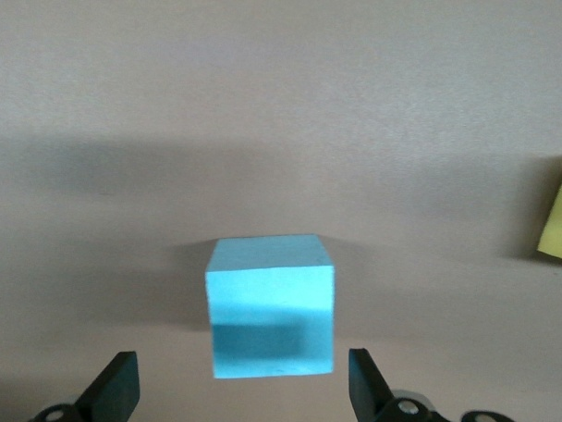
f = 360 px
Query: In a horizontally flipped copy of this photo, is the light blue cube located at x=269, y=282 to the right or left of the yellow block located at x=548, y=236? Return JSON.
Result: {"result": "right"}
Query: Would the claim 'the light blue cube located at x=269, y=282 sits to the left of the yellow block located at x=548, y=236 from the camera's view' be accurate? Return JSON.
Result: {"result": "yes"}
